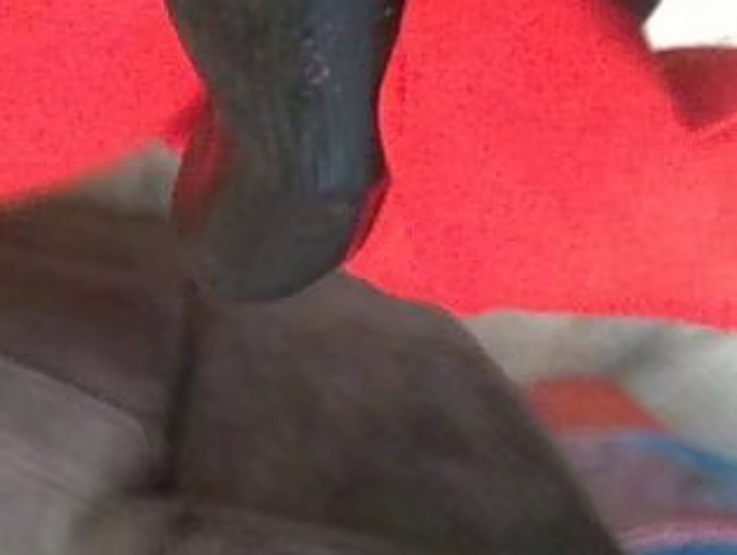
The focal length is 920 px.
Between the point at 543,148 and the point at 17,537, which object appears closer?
the point at 543,148

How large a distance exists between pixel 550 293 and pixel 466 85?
0.68 inches

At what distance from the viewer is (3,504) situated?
1.226 feet

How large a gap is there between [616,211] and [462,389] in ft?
1.60

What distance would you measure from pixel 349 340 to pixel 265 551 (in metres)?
0.25

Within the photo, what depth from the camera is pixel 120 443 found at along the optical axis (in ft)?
1.29

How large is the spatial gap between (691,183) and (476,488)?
0.40m

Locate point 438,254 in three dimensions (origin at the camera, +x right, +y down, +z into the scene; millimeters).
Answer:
(5, -2, 66)

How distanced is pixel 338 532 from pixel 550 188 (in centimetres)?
29.9

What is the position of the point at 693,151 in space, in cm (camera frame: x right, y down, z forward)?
(2.1, -0.8, 6.1)

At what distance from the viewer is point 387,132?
0.06m

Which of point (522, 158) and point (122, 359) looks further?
point (122, 359)

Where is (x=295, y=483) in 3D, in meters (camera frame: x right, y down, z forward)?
(-0.032, 0.090, 0.405)

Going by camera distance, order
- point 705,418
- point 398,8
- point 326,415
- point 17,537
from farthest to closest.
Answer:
point 705,418
point 326,415
point 17,537
point 398,8

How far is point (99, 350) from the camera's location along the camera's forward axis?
1.390 feet

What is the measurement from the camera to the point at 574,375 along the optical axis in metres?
0.86

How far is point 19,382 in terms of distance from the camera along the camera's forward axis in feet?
1.29

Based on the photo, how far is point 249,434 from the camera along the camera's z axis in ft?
1.42

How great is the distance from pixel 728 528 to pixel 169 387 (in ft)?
1.29

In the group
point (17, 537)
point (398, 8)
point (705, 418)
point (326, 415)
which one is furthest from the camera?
point (705, 418)

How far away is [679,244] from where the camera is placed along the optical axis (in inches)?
2.58

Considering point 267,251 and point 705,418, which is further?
point 705,418

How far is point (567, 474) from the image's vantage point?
486 millimetres
